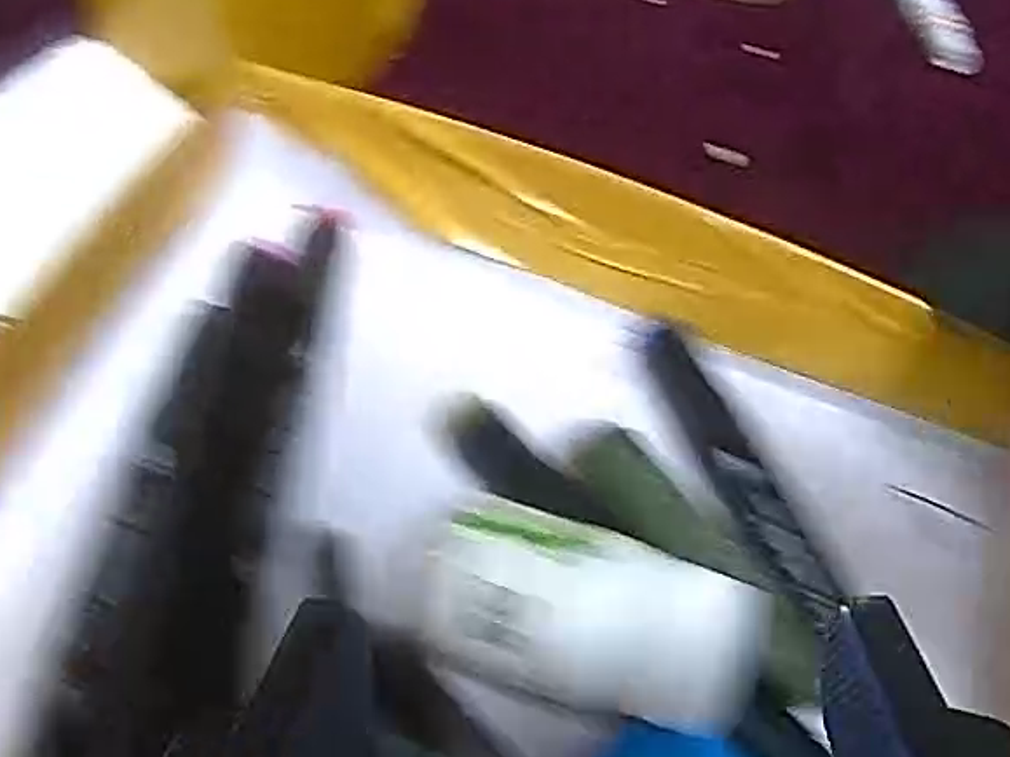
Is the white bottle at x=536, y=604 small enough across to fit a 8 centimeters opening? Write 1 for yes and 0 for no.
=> 1
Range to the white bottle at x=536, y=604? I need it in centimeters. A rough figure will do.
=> 19 centimeters, roughly.
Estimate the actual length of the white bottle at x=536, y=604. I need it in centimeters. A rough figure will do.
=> Approximately 6 centimeters.
